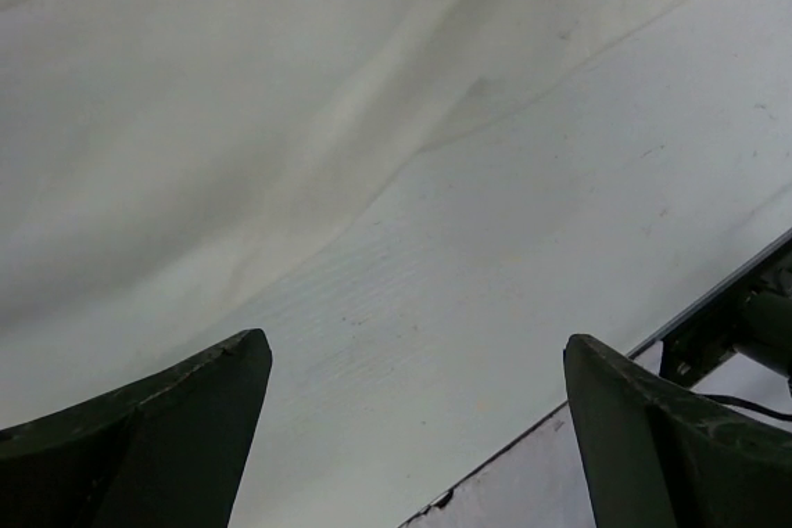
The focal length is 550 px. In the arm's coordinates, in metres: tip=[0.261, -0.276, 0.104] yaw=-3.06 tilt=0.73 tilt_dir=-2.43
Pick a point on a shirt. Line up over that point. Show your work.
Shirt: at (210, 112)
Where the gripper would land: (293, 246)
Gap right in the picture ≈ -0.023 m
Gap up in the picture ≈ 0.052 m
Picture right, in the arm's axes = (cos(yaw), sin(yaw)) = (cos(-3.06), sin(-3.06)) = (-0.997, -0.082)
Picture up, in the arm's axes = (-sin(yaw), cos(yaw)) = (0.082, -0.997)
Move = gap right × picture right + gap up × picture up = -0.023 × (-0.997, -0.082) + 0.052 × (0.082, -0.997) = (0.027, -0.050) m
New position = tip + move = (0.261, -0.276) + (0.027, -0.050) = (0.288, -0.326) m
Length of the move = √(0.027² + (-0.050)²) = 0.057 m
Lined up before the move (within 0.02 m)? 0.057 ≥ 0.02, so no
